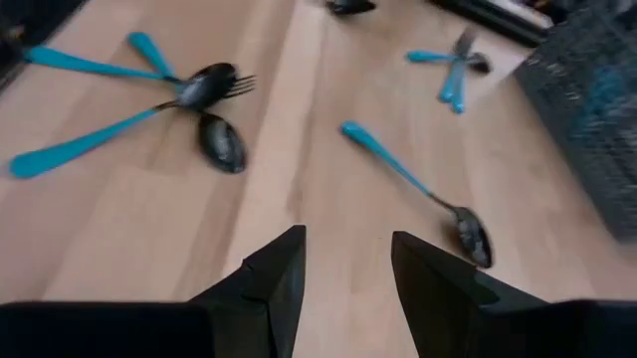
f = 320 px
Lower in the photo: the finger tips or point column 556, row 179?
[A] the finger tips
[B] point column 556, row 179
A
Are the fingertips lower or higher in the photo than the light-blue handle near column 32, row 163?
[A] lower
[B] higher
A
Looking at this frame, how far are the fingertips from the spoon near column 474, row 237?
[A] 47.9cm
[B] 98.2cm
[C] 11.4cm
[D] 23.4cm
D
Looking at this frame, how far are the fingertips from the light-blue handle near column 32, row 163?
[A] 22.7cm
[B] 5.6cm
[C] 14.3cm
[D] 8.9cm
A
